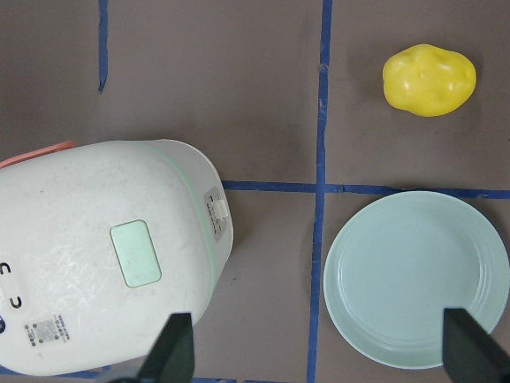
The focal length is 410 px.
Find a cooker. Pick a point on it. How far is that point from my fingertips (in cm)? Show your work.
Where the fingertips would meet: at (315, 321), depth: about 16.0 cm
Cooker: at (106, 258), depth: about 28.2 cm
Forward = object depth - fingertip depth = 28.2 - 16.0 = 12.2 cm
Right of the fingertips: about -13.7 cm
Down from the fingertips: about 0.3 cm
Straight-line distance = sqrt(forward^2 + right^2 + down^2) = sqrt(12.2^2 + (-13.7)^2 + 0.3^2) = 18.3 cm
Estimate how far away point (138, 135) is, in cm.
46.0
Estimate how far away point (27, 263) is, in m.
0.283
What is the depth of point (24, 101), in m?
0.461
